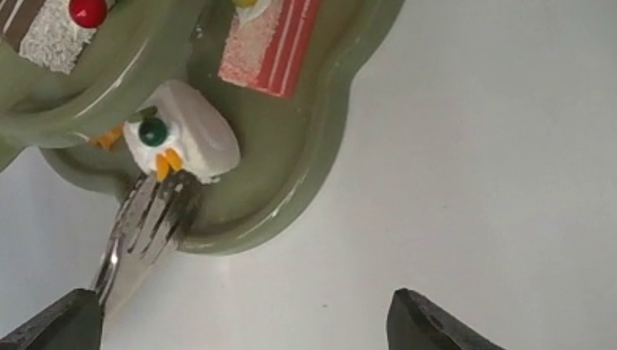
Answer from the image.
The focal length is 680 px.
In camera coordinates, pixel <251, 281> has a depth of 0.37 m.
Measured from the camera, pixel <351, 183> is 0.34 m away.
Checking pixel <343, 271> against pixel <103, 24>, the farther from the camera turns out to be pixel <343, 271>.
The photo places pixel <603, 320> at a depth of 0.28 m.
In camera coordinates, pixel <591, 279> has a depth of 0.28 m.
